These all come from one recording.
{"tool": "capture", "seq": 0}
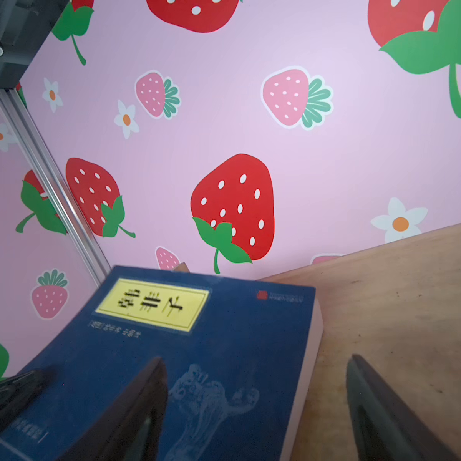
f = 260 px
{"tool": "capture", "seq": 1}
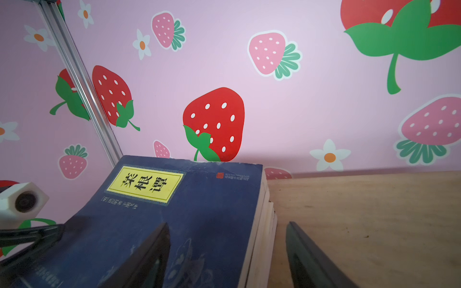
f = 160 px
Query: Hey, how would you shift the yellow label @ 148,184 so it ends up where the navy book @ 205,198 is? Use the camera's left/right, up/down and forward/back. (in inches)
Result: Right 2.6 inches, down 0.2 inches, back 1.1 inches.
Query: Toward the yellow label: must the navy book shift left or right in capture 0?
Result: Left.
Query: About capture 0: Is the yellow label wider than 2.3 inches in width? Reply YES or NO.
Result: NO.
